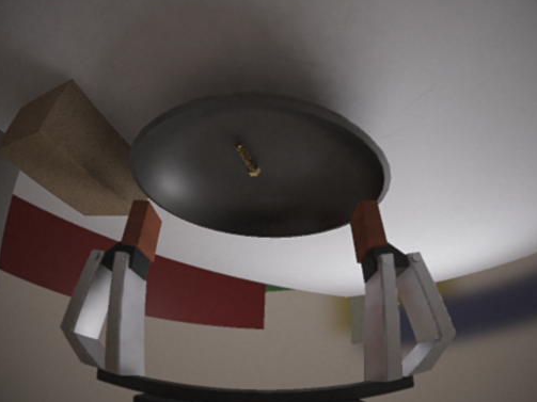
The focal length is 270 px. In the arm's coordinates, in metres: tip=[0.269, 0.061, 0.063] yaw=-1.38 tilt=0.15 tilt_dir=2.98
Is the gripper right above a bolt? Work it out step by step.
Bolt: pixel (251, 165)
Spot straight below the gripper: (257, 162)
Offset right in the picture ≈ -0.002 m
Offset up in the picture ≈ 0.004 m
Picture right, in the arm's axes = (cos(yaw), sin(yaw)) = (cos(-1.38), sin(-1.38)) = (0.190, -0.982)
Picture up, in the arm's axes = (-sin(yaw), cos(yaw)) = (0.982, 0.190)
Move = offset right × picture right + offset up × picture up = -0.002 × (0.190, -0.982) + 0.004 × (0.982, 0.190) = (0.004, 0.003) m
Goal = tip + move = (0.269, 0.061) + (0.004, 0.003) = (0.273, 0.064) m
Length of the move = √(0.004² + 0.003²) = 0.005 m
Lined up (within 0.02 m)? 0.005 < 0.02, so yes
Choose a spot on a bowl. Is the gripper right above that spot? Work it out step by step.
Bowl: pixel (285, 151)
Spot straight below the gripper: (257, 162)
Offset right in the picture ≈ 0.015 m
Offset up in the picture ≈ 0.011 m
Picture right, in the arm's axes = (cos(yaw), sin(yaw)) = (cos(-1.38), sin(-1.38)) = (0.190, -0.982)
Picture up, in the arm's axes = (-sin(yaw), cos(yaw)) = (0.982, 0.190)
Move = offset right × picture right + offset up × picture up = 0.015 × (0.190, -0.982) + 0.011 × (0.982, 0.190) = (0.014, -0.013) m
Goal = tip + move = (0.269, 0.061) + (0.014, -0.013) = (0.283, 0.048) m
Length of the move = √(0.014² + (-0.013)²) = 0.019 m
Lined up (within 0.02 m)? 0.019 < 0.02, so yes
